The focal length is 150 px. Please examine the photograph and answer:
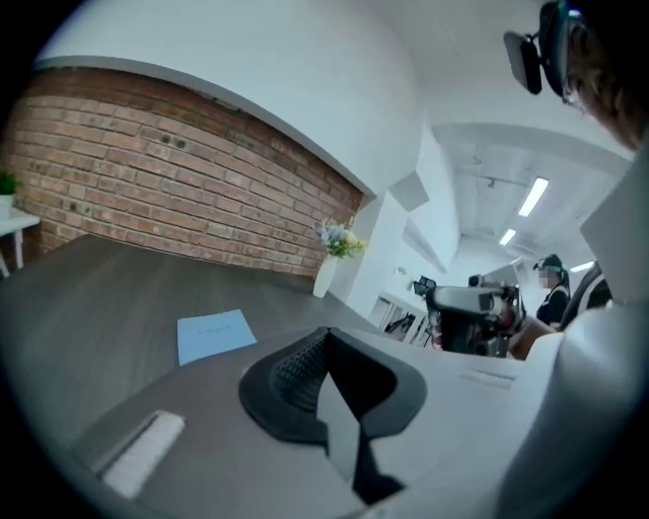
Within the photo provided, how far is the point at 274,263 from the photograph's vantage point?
2.637 ft

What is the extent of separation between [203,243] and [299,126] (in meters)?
0.648

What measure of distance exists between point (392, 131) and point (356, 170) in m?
0.488

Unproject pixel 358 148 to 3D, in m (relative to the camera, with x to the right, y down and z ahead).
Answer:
(0.177, -0.598, 0.727)

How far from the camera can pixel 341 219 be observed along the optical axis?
1006 mm

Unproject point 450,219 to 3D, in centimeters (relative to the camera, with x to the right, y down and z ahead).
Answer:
(243.3, -73.5, 245.4)

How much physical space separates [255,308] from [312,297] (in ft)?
0.969

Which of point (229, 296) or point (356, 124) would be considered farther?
point (356, 124)

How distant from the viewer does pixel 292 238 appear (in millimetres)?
830

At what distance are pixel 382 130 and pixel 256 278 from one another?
113.9 centimetres

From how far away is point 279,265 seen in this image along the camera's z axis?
82.6cm

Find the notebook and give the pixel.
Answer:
[215,336]

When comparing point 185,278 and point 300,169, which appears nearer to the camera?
point 185,278

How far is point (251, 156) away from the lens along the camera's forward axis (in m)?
0.564

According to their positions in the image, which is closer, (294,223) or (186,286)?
(186,286)

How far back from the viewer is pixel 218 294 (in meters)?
0.412

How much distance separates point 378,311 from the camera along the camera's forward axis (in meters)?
1.612

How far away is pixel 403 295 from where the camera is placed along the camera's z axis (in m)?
1.505
